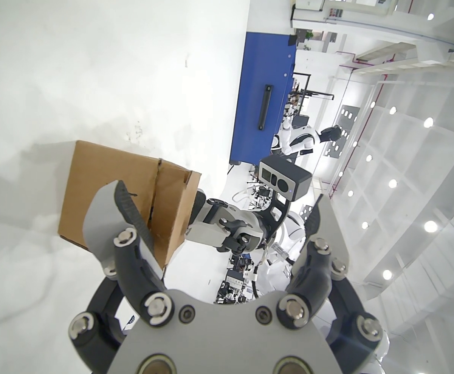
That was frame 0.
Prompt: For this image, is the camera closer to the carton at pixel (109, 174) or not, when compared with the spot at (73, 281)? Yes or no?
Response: Yes.

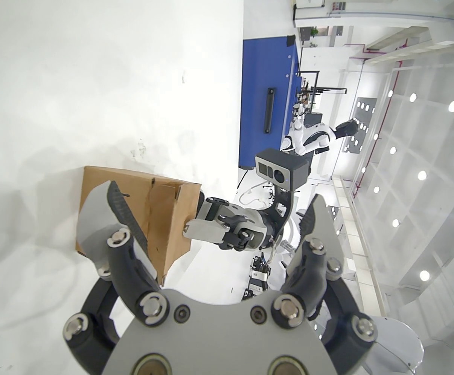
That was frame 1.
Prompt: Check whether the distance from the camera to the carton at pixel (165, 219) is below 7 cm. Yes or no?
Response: No.

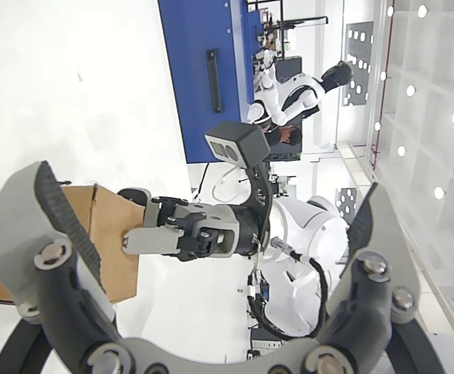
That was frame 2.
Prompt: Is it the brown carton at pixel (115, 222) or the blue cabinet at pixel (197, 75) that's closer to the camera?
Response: brown carton

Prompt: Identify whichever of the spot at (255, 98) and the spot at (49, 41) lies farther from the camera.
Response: spot at (255, 98)

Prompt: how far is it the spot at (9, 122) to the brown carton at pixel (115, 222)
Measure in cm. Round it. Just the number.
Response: 12

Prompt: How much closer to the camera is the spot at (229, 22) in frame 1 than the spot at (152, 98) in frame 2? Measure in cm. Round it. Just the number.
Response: 12

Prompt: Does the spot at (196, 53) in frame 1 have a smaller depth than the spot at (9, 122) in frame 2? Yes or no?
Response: No.

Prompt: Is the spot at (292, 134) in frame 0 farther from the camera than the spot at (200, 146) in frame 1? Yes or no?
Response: Yes.

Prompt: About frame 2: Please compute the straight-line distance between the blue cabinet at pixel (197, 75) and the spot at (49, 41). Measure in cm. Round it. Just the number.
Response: 41

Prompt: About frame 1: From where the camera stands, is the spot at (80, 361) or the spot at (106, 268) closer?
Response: spot at (80, 361)

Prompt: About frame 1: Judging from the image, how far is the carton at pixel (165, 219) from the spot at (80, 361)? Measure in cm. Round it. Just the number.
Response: 11

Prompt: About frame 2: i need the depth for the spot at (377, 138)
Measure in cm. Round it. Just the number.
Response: 729

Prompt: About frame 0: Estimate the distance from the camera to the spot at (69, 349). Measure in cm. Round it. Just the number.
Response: 17

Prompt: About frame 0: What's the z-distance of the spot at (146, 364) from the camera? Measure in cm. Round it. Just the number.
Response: 5

